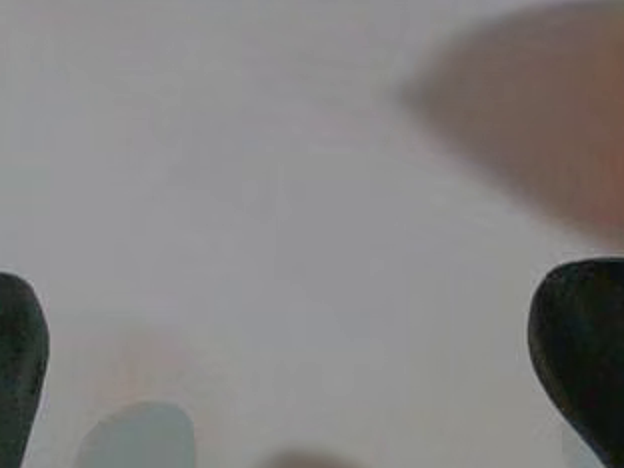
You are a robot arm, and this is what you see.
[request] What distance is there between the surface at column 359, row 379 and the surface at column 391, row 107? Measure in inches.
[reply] approximately 4.2 inches
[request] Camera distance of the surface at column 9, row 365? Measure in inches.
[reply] approximately 3.4 inches
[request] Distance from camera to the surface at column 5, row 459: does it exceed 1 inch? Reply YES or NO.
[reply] YES
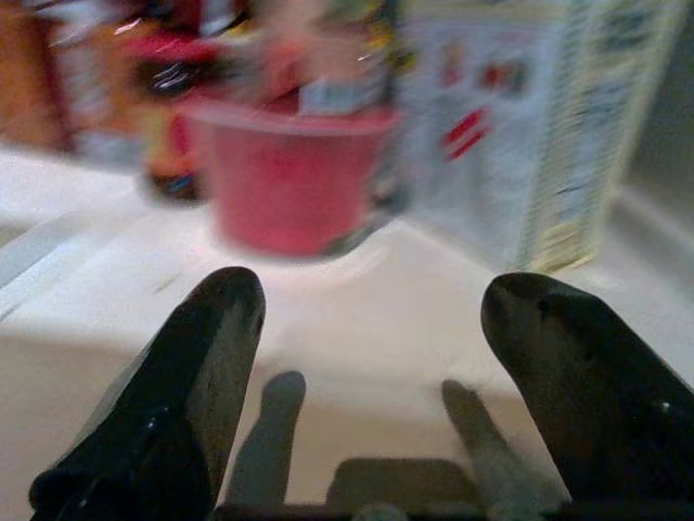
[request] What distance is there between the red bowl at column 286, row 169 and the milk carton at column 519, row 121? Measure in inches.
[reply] approximately 4.9 inches
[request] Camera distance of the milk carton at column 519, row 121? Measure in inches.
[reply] approximately 9.1 inches
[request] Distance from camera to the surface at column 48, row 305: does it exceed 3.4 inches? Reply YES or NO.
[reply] YES
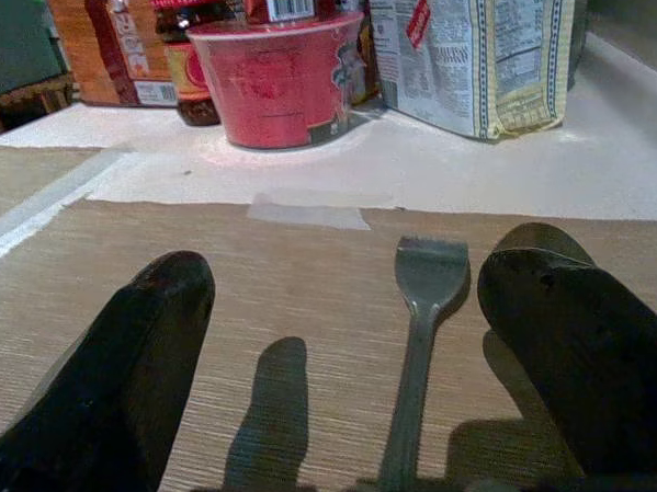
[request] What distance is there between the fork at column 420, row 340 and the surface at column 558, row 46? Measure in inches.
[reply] approximately 9.4 inches
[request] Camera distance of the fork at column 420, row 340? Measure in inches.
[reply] approximately 5.8 inches
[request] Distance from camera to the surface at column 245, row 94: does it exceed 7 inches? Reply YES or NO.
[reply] YES
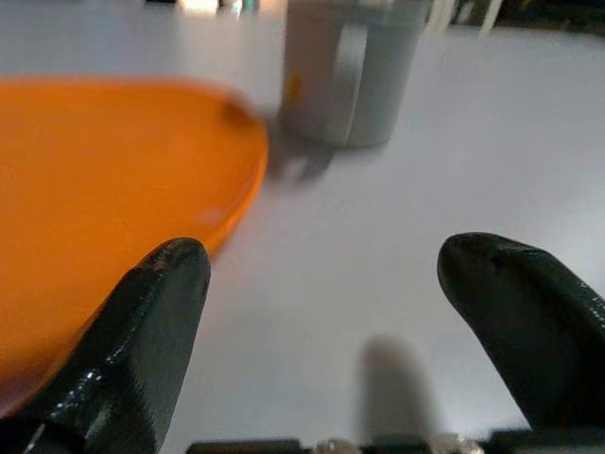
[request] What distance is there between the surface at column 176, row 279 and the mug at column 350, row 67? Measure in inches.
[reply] approximately 6.3 inches
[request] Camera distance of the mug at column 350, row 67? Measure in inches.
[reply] approximately 7.8 inches
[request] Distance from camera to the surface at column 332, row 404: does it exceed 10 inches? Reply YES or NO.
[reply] NO
